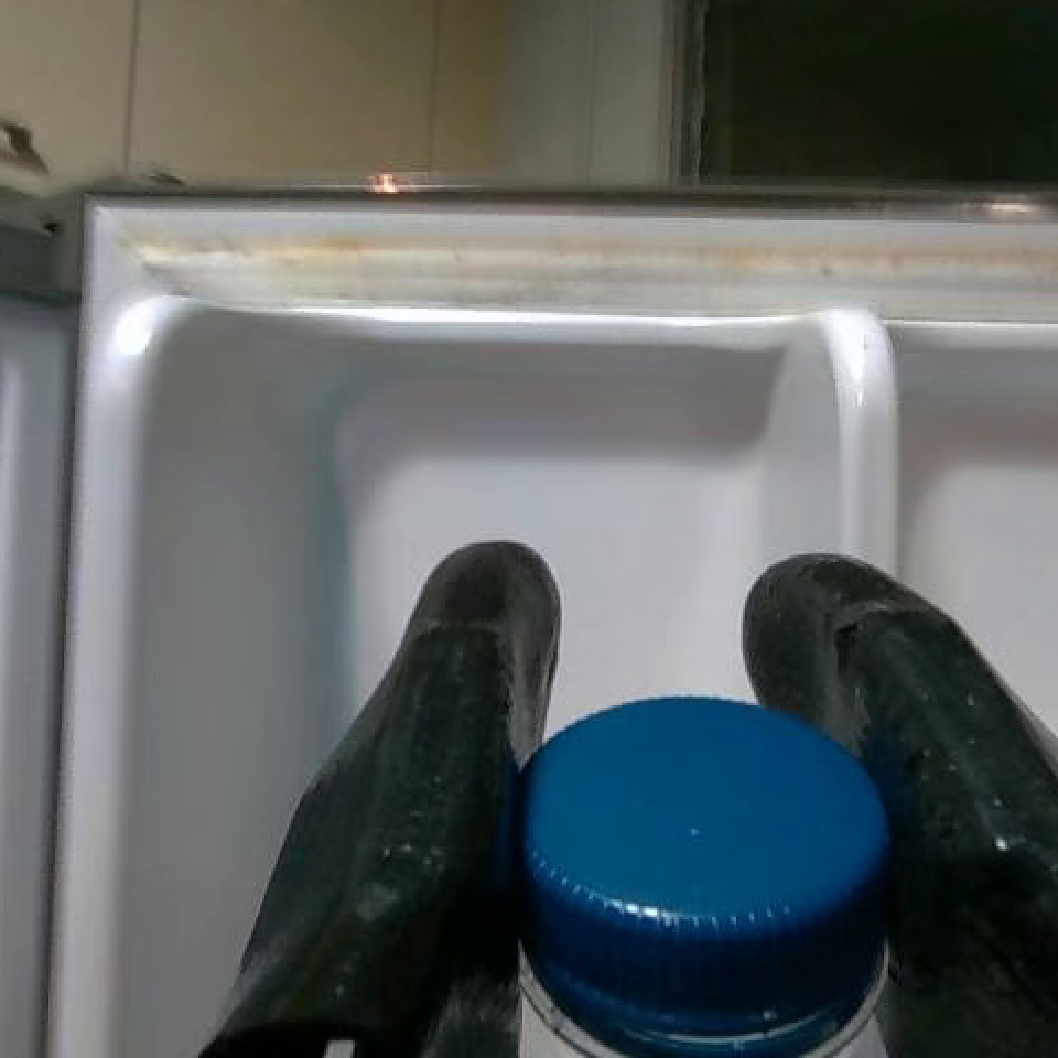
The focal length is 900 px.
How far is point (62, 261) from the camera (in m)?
0.239
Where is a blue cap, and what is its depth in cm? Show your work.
Location: (706, 843)
Endpoints: (525, 876), (882, 876)
Size in pixels = 882 - 525 = 357 px
Physical size ≈ 2.4 cm
Depth = focal length * physical size / size in pixels = 900 * 2.4 / 357 = 6.1 cm
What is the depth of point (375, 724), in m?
0.065
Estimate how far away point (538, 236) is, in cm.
21.3
